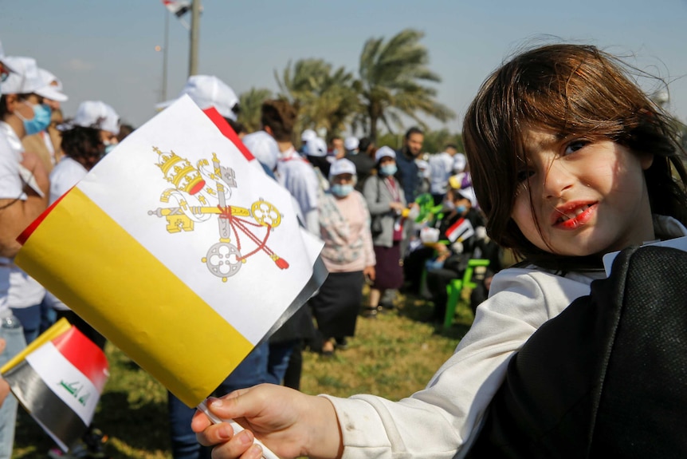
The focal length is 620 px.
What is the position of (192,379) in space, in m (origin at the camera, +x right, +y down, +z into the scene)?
(-0.25, 0.25, 1.03)

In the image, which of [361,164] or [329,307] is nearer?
[329,307]

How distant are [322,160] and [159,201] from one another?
8.64 meters

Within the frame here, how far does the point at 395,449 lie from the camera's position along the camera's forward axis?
1.03 meters

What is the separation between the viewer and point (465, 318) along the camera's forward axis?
7406mm

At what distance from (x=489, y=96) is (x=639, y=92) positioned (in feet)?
0.96

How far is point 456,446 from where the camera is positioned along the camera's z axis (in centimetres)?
102

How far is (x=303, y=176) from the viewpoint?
4.90m

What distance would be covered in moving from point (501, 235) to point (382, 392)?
413cm

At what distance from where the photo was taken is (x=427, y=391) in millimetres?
1073

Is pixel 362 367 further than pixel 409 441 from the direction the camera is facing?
Yes

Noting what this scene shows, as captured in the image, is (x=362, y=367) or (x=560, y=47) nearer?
(x=560, y=47)

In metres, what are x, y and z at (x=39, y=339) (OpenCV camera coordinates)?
(-1.34, 0.49, 2.74)

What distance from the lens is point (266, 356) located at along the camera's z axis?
304 centimetres

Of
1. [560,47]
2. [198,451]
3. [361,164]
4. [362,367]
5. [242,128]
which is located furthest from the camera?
[361,164]

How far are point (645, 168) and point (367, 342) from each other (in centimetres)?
555

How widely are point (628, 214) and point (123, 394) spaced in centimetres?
467

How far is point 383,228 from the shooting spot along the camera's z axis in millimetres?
7461

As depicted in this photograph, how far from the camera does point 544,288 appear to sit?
104cm

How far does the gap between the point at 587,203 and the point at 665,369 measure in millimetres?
455

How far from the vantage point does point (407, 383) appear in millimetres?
5426

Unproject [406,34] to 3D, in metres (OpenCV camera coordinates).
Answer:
(2.33, -7.15, 22.86)

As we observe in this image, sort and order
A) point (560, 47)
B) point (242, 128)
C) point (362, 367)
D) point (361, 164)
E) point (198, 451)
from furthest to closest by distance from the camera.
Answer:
1. point (361, 164)
2. point (362, 367)
3. point (242, 128)
4. point (198, 451)
5. point (560, 47)
